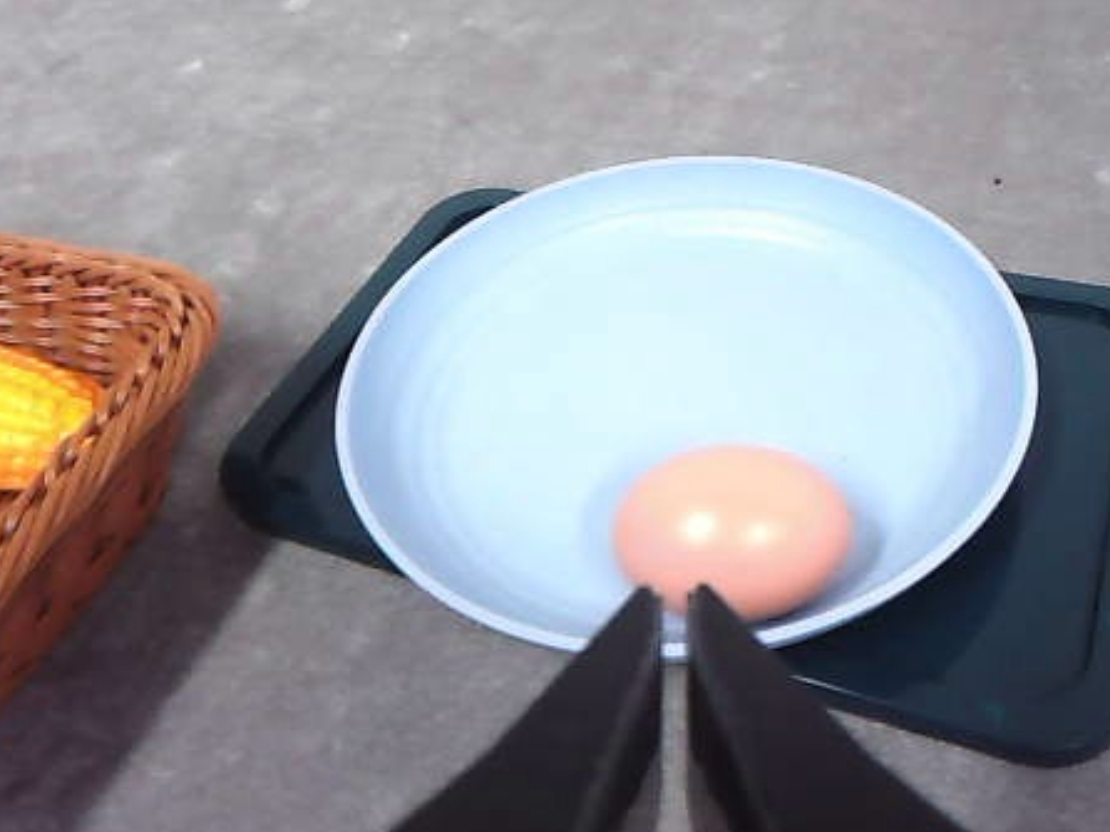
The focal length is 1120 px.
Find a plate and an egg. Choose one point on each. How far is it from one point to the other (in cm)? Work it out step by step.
Plate: at (634, 314), depth ≈ 37.5 cm
Egg: at (743, 520), depth ≈ 26.7 cm
Difference in the image plane ≈ 6.0 cm
Depth difference = 37.5 - 26.7 = 10.8 cm
Straight-line distance = √(difference in the image plane² + depth difference²) = √(6.0² + 10.8²) = 12.4 cm
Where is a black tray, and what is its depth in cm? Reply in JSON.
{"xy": [1009, 656], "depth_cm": 27.8}
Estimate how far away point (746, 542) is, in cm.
26.5
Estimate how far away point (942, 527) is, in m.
0.284
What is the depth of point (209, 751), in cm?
28.6
